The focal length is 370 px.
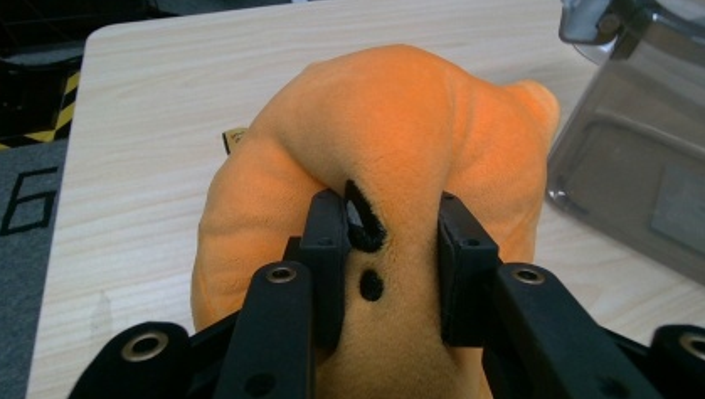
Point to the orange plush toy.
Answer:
(391, 125)

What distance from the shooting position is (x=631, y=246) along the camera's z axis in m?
0.23

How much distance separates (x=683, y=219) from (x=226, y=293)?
29.6cm

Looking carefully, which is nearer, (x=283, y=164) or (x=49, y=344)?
(x=283, y=164)

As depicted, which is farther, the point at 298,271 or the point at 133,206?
the point at 133,206

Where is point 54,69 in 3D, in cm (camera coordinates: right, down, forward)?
(-105.0, -45.7, 127.7)

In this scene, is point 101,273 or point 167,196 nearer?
point 101,273

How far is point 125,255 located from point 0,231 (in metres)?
1.04

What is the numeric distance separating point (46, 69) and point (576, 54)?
1.60 meters

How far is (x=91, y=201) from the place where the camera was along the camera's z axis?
0.771 ft

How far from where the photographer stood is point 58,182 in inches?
39.99

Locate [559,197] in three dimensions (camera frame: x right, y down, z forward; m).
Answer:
(0.143, -0.001, 0.252)

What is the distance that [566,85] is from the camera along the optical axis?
1.067 ft

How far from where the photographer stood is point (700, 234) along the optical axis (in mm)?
238

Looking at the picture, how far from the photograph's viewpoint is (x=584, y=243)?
0.759ft

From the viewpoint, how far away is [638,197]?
254 mm

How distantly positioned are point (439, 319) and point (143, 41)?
1.242 feet

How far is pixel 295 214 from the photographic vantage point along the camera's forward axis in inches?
3.92
